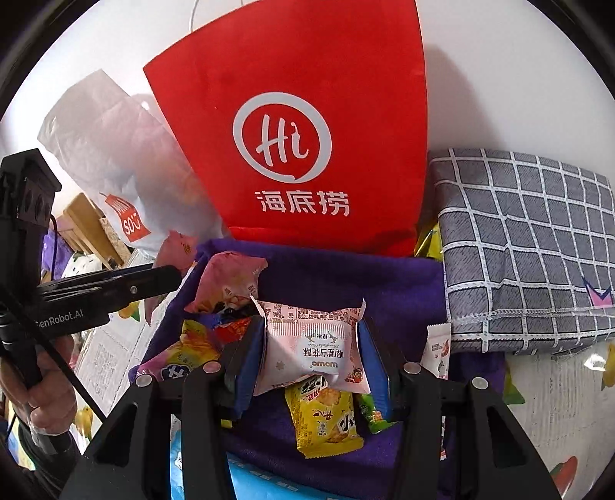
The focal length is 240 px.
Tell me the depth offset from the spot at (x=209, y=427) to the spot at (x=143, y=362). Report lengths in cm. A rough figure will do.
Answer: 15 cm
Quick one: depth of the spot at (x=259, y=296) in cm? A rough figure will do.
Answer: 27 cm
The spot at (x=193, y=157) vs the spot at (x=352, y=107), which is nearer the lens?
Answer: the spot at (x=352, y=107)
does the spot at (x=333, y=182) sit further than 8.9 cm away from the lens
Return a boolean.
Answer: true
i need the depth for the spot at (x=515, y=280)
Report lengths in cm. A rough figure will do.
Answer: 15 cm
